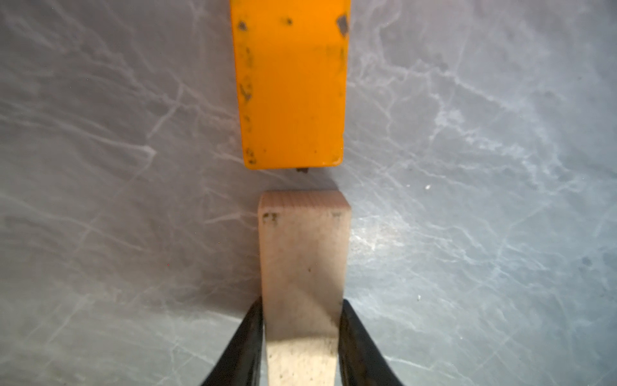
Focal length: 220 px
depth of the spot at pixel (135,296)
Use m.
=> 0.09 m.
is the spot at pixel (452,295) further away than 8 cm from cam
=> Yes.
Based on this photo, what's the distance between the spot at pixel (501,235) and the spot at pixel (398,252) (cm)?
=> 5 cm.
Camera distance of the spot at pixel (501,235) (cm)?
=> 9 cm.
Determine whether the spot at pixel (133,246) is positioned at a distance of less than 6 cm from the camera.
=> No.
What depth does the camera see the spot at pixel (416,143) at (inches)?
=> 3 in.
